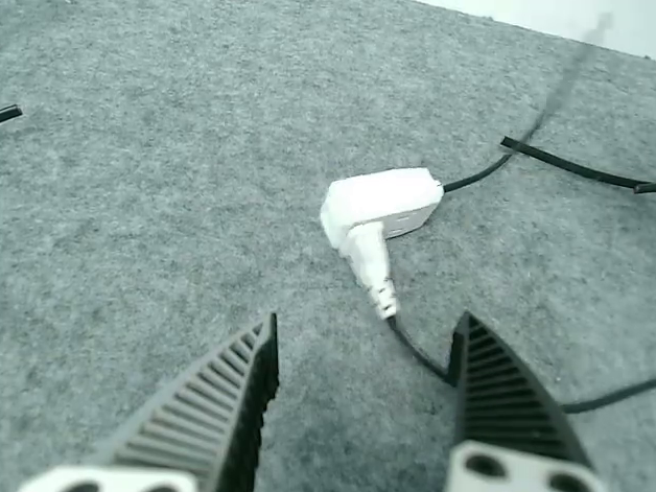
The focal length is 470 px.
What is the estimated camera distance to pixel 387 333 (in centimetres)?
18.1

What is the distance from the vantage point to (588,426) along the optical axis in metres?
0.173

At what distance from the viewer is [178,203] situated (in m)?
0.197

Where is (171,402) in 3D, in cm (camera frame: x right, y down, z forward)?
(-3.0, 3.0, 9.2)

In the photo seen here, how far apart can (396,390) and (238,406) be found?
3.57 inches

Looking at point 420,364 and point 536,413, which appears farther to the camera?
point 420,364

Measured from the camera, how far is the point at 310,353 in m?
0.172

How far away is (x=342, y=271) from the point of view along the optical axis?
0.191 m

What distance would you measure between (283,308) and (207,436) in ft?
0.306

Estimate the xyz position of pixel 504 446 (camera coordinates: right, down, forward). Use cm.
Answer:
(2.9, 3.4, 8.1)

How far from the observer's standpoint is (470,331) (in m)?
0.117

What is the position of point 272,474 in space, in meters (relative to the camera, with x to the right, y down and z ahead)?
(-0.018, 0.073, 0.152)

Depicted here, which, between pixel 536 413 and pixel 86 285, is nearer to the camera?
pixel 536 413

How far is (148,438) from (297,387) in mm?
86

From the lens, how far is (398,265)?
0.192 metres

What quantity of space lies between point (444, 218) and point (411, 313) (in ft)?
0.157

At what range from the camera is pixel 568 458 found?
3.07 inches

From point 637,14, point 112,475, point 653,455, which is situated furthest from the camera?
point 637,14

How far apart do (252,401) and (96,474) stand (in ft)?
0.109

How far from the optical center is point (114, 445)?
8.2cm

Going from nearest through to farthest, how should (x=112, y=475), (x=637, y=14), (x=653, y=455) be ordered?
(x=112, y=475) → (x=653, y=455) → (x=637, y=14)
